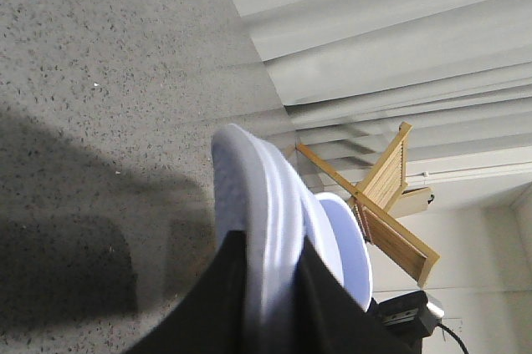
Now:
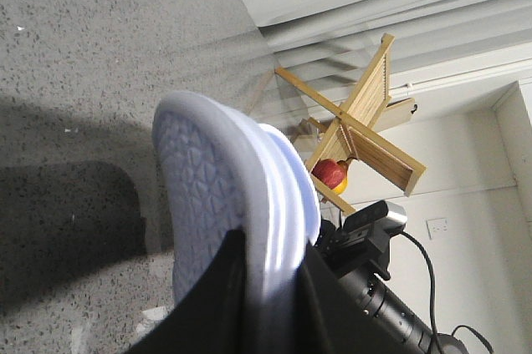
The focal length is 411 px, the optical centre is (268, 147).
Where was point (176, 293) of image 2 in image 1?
hidden
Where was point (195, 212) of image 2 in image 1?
hidden
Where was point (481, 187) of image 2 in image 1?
[498, 288]
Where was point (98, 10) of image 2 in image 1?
[155, 77]
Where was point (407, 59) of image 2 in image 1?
[424, 149]
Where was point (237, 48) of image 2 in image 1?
[264, 122]
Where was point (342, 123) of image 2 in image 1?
[357, 202]
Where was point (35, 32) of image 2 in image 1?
[106, 88]
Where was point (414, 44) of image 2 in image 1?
[431, 135]
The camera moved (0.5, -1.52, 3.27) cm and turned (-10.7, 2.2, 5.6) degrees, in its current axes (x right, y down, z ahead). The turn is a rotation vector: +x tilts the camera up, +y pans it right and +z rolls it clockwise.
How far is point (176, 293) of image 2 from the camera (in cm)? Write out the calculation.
In image 1: hidden, so can't triangulate
Depth by eye ~ 18.4 cm
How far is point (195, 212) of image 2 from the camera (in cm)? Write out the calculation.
In image 1: hidden, so can't triangulate
Depth by eye ~ 15.2 cm
